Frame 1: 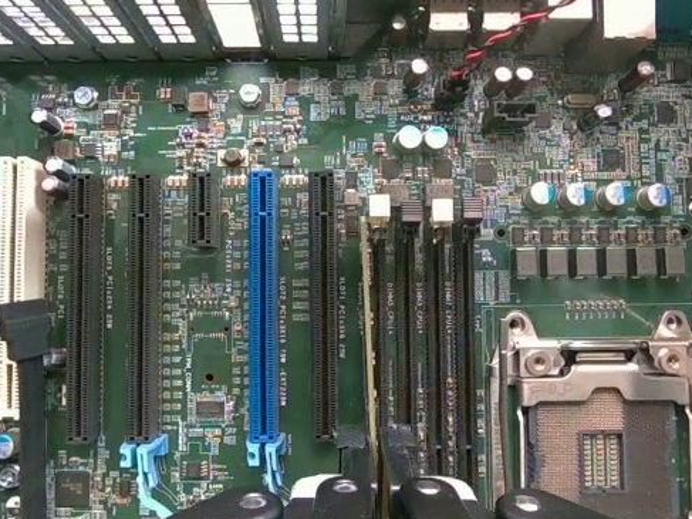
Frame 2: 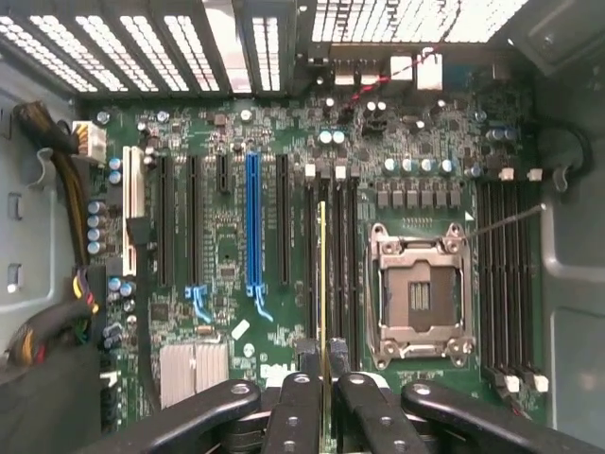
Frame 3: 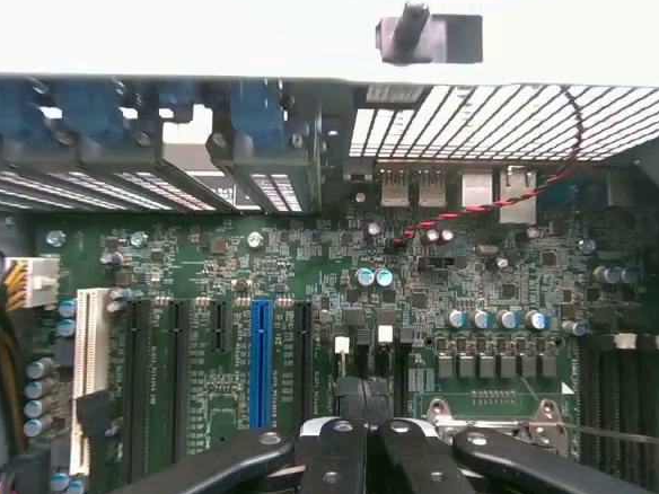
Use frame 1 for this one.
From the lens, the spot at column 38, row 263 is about 19 cm away.
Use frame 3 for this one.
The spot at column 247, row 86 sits 10 cm from the camera.
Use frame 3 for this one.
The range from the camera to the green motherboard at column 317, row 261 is 23 cm.
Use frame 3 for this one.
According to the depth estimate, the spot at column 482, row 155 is 19 cm from the camera.
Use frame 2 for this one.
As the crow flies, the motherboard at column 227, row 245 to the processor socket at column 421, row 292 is 14 cm.
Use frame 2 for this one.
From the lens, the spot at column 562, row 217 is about 26 cm away.
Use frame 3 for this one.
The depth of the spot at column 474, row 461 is 9 cm.
